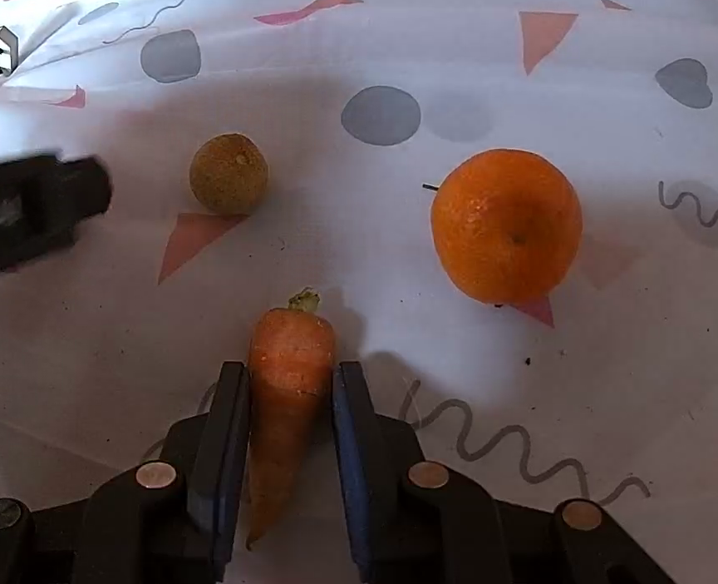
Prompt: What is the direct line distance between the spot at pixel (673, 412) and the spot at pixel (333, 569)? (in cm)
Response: 9.5 centimetres

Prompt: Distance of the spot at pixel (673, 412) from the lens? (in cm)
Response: 11.7 centimetres

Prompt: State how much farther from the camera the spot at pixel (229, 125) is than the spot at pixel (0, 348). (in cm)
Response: 5.3 centimetres

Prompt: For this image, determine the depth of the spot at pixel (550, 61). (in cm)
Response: 18.3 centimetres

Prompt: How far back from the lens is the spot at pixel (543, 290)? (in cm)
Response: 12.7 centimetres

